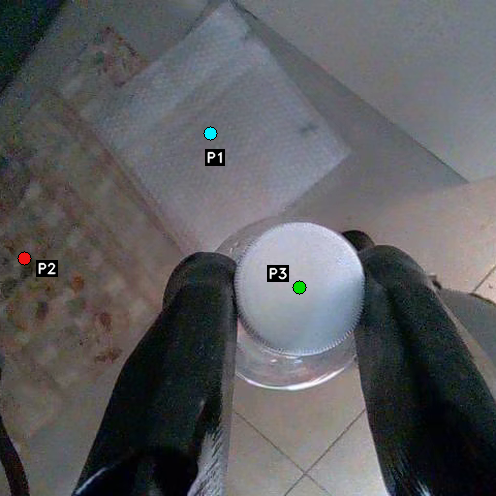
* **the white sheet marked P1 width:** 11 inches
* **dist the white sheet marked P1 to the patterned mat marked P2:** 15 inches
